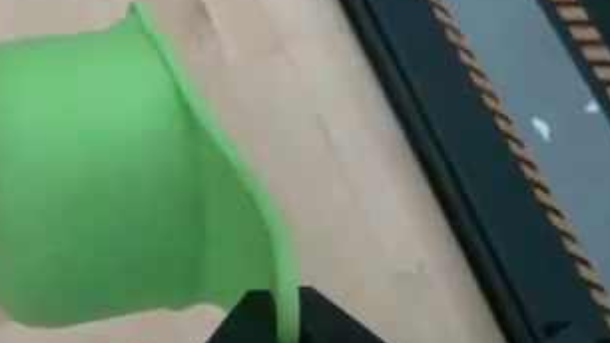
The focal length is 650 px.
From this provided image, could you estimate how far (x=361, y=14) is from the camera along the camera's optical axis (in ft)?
1.787

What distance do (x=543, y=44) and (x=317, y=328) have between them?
1850 millimetres

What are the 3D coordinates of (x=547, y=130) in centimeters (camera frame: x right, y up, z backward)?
(58.5, 9.7, -169.8)

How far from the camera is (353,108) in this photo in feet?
1.733

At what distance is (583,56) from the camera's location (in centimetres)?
182.9

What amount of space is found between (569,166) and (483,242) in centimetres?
128.1

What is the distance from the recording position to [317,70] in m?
0.531

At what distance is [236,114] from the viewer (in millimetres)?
494

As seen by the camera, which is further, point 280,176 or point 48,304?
point 280,176

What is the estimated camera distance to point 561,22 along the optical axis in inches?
72.85

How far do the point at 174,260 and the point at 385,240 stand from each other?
1.204 ft

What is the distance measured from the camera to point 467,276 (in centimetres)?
50.3

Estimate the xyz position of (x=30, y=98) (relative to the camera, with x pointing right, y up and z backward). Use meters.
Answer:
(-0.057, 0.015, -0.127)

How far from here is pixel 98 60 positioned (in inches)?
5.31

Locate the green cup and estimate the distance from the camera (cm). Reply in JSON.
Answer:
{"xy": [100, 176], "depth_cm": 12.8}

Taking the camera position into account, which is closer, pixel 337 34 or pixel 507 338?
pixel 507 338

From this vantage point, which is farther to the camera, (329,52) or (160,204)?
(329,52)

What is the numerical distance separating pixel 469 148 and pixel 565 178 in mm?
1233
